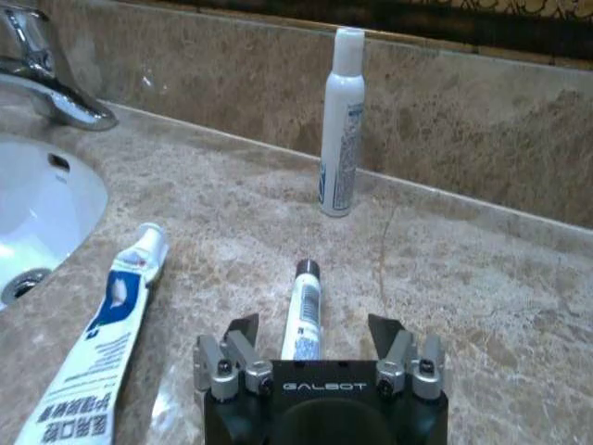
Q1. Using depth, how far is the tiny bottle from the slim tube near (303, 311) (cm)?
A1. 14.2

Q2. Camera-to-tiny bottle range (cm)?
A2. 28.6

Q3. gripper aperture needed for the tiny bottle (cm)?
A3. 3.7

